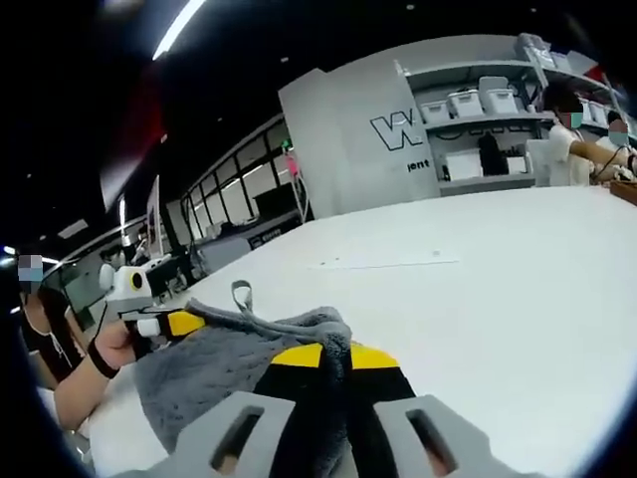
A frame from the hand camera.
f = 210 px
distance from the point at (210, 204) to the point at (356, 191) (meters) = 5.29
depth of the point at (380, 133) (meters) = 2.32
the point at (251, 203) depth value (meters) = 4.37
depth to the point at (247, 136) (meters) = 3.72
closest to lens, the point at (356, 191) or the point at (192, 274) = point at (192, 274)
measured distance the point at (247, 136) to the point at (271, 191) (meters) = 1.54
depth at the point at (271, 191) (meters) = 3.50
